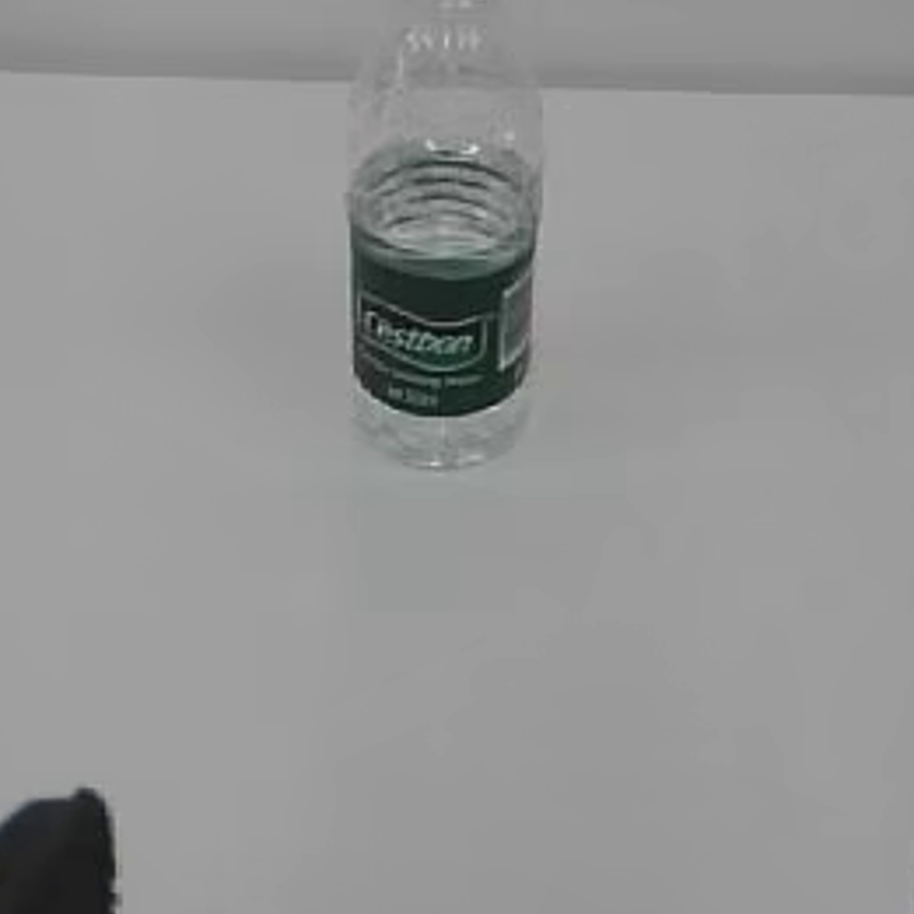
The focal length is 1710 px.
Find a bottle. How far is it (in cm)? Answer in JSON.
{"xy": [439, 239], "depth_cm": 50.0}
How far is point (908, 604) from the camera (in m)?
0.525
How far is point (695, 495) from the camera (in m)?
0.559
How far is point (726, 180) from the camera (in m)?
0.696
